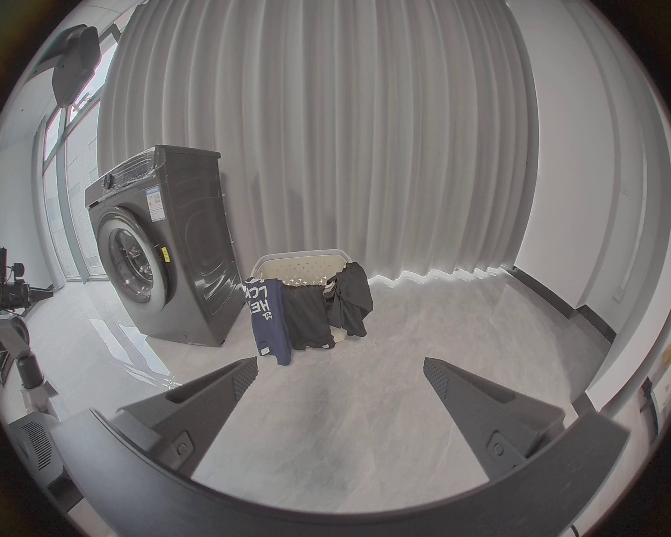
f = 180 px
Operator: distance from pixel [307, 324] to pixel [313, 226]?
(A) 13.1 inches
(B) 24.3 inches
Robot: B
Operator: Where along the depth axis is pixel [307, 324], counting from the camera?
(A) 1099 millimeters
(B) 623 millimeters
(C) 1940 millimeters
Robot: B
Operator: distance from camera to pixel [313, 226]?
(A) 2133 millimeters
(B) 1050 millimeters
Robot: B
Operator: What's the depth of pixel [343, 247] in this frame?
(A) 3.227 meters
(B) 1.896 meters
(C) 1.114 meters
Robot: C
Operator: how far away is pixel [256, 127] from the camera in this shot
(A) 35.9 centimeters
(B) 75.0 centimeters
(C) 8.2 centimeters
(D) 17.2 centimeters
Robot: B
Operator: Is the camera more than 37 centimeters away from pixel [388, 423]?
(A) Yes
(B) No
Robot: A
